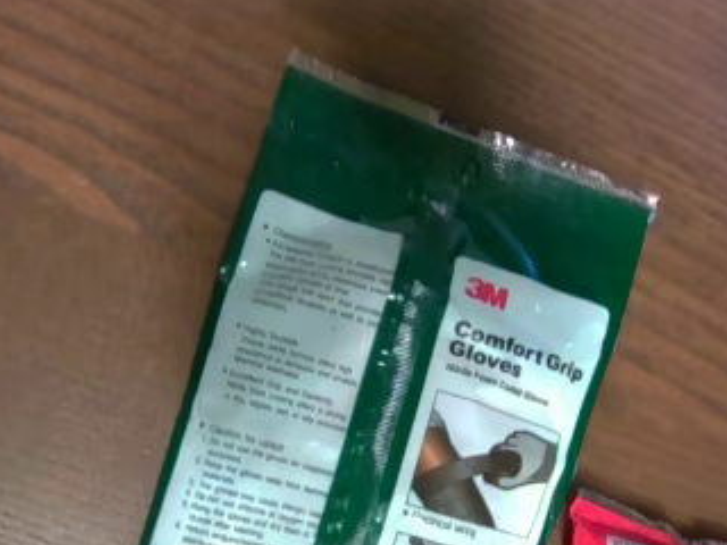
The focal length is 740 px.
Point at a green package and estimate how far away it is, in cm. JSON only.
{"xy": [425, 273], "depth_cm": 24.7}
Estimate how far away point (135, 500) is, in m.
0.24
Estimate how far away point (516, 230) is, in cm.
25.5
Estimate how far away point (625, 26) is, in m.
0.28
